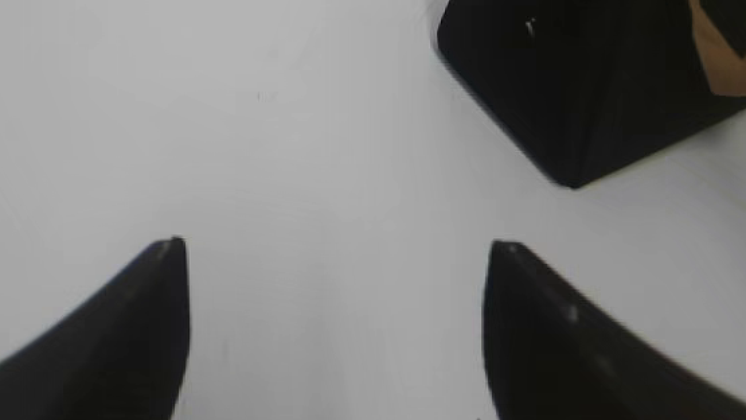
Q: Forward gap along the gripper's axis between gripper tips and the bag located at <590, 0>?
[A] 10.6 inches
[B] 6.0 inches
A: [A] 10.6 inches
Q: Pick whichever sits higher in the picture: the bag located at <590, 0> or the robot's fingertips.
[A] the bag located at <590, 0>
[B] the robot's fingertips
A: [A] the bag located at <590, 0>
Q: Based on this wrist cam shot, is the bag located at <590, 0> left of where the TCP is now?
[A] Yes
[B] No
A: [B] No
